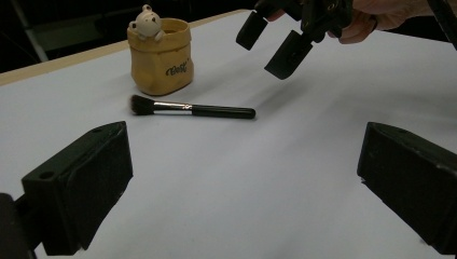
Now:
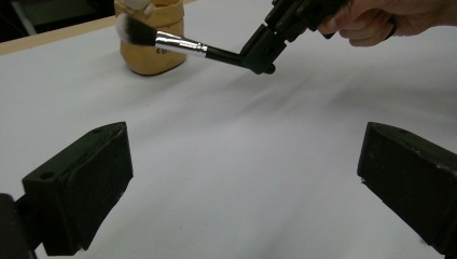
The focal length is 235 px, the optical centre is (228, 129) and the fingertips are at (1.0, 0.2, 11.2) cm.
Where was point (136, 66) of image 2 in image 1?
[146, 87]
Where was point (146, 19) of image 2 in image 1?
[156, 45]
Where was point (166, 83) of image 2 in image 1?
[174, 102]
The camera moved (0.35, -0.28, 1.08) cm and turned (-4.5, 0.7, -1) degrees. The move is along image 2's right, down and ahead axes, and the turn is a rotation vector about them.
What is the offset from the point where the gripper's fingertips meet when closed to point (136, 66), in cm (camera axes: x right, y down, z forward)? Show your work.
Same point in image 1: (146, 87)
Lens distortion: small
Without the rotation = (146, 87) rotated by (4.5, -0.7, 1) degrees = (142, 66)
Disparity in x = 142 - 136 = 6 px, too small to triangulate
Estimated depth ≈ 28.2 cm
Right of the camera ≈ -11.2 cm
Down from the camera ≈ -7.7 cm
From the fingertips = (right, down, depth) - fingertips = (-11.2, -7.7, 28.2) - (1.0, 0.2, 11.2) = (-12.2, -7.9, 17.0) cm
If I closed now, would that point be between the fingertips? no
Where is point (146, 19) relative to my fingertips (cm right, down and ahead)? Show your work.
Same point in image 1: (156, 45)
Lens distortion: small
Without the rotation = (156, 45) rotated by (4.5, -0.7, 1) degrees = (152, 22)
Disparity in x = 152 - 146 = 6 px, too small to triangulate
Estimated depth ≈ 24.8 cm
Right of the camera ≈ -8.8 cm
Down from the camera ≈ -11.7 cm
From the fingertips = (right, down, depth) - fingertips = (-8.8, -11.7, 24.8) - (1.0, 0.2, 11.2) = (-9.8, -11.9, 13.6) cm
If I closed now, would that point be between the fingertips? no
